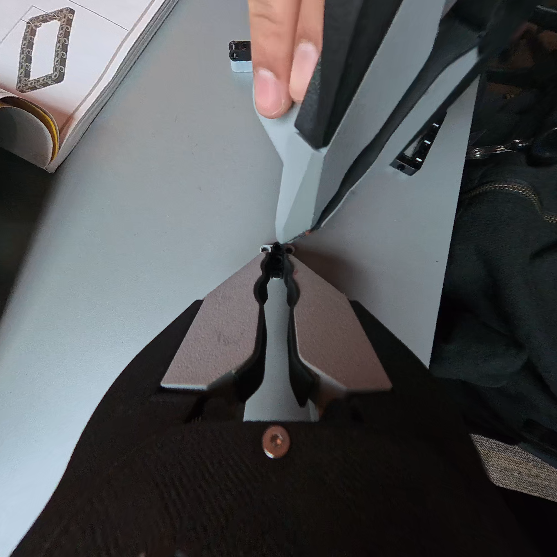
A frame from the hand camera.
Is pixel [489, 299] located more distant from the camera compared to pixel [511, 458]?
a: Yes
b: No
b
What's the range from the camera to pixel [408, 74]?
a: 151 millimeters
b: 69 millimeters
b
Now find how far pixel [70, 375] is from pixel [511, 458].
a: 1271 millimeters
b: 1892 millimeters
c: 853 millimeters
a
